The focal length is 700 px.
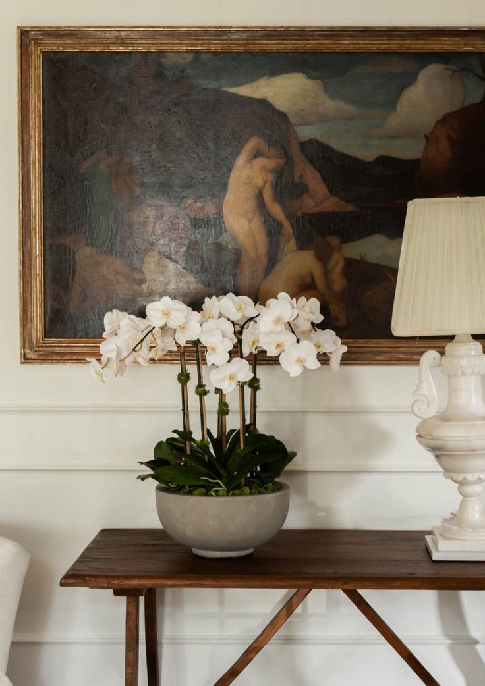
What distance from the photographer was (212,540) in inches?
72.4

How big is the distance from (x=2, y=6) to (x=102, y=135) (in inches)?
21.2

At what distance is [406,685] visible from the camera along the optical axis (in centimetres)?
228

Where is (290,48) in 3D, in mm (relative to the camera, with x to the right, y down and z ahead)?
(157, -957, 2262)

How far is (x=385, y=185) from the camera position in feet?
7.44

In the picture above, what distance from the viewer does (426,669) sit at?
2.16m

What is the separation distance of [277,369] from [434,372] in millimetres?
521

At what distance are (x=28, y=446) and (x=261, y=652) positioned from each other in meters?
1.03

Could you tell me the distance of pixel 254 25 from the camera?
7.47 ft

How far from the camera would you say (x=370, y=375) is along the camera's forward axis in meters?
2.29

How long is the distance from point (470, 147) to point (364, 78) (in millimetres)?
410

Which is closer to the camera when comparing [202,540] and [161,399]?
[202,540]

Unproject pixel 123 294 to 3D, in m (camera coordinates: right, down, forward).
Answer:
(-0.39, -0.16, 2.27)

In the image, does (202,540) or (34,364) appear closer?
(202,540)

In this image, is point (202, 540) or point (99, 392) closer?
point (202, 540)

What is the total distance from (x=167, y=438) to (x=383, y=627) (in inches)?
33.2

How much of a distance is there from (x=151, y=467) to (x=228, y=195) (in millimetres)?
915

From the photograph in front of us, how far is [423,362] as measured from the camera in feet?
6.37

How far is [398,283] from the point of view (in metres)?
1.88

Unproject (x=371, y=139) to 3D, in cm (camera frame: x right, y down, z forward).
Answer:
(42, -66, 227)

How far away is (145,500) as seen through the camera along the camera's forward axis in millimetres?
2305
